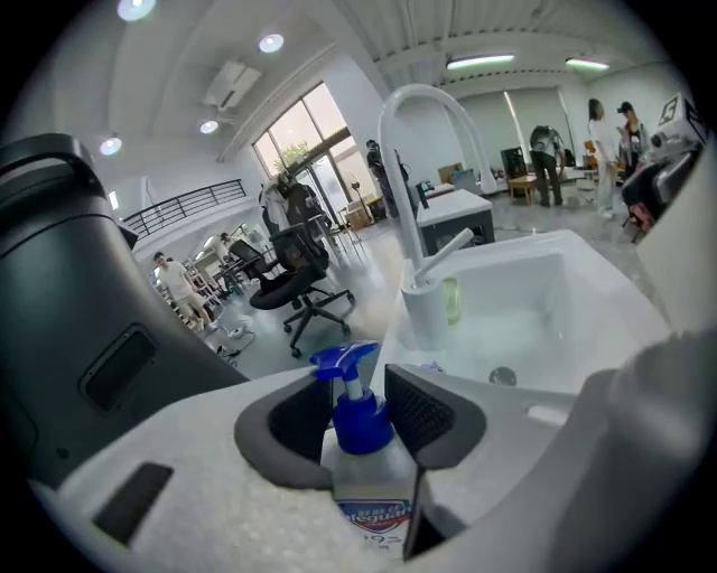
Of the spot at (x=471, y=285) and the spot at (x=271, y=362), which has the smaller depth? The spot at (x=471, y=285)
For this image, is the camera closer to the spot at (x=290, y=274) or not, when compared with the spot at (x=310, y=171)? Yep
From where this photo was taken, how far away is the spot at (x=481, y=325), in centimeters? 37.7 cm
Please report the distance between the lens and the spot at (x=245, y=156). I need it in centimeters. 416.6 cm
Need depth of the spot at (x=380, y=200) from the camera. I need it in centimeters. 425.2 cm
